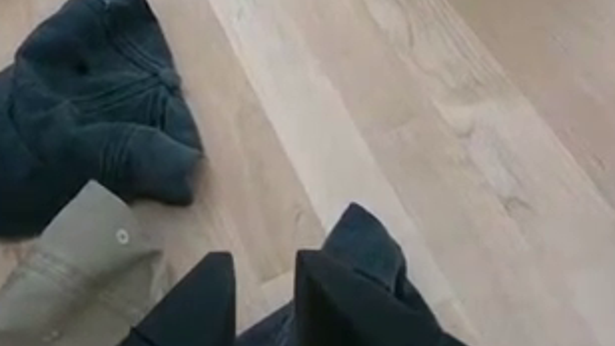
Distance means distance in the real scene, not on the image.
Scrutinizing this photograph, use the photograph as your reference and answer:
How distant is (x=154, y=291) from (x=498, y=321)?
0.184 m

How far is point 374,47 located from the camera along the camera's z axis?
445mm

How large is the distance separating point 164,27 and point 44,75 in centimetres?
10.5

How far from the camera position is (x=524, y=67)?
0.420 meters

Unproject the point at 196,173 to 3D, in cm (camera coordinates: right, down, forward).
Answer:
(-7.4, 0.0, 42.1)

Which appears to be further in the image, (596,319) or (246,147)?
(246,147)

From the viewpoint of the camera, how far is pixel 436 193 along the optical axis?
0.391 m

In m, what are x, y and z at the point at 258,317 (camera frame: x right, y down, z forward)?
(-0.030, 0.082, 0.372)

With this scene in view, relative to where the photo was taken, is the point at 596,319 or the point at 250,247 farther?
the point at 250,247

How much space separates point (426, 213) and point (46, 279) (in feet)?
0.707

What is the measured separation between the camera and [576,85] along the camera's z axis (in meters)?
0.409

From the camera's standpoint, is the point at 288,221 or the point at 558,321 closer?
the point at 558,321

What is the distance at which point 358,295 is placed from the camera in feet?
0.287

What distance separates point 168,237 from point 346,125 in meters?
0.133

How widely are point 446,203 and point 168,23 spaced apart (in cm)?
24.5

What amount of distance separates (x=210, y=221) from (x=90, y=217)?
80 mm

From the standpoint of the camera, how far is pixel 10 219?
40.7 cm

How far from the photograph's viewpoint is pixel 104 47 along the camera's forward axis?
451 mm

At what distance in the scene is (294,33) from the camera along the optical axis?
0.461 meters

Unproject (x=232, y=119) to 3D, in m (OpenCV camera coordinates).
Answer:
(-0.052, -0.037, 0.437)

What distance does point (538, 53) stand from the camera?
42.4cm
